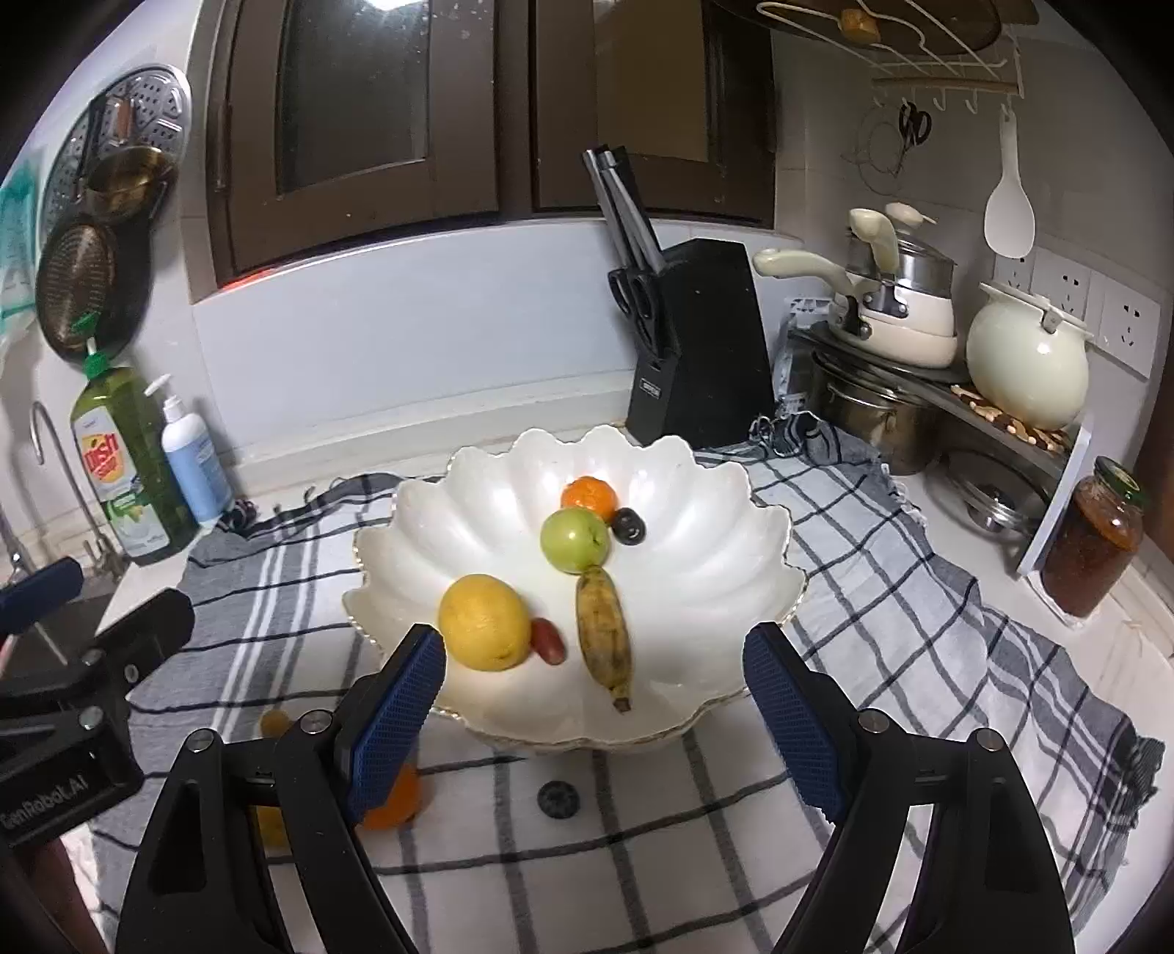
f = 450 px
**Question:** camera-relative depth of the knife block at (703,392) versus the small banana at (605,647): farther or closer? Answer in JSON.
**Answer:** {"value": "farther"}

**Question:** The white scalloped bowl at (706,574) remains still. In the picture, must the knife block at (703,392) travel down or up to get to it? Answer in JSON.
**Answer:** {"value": "down"}

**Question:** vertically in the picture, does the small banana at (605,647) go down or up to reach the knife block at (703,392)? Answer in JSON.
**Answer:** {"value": "up"}

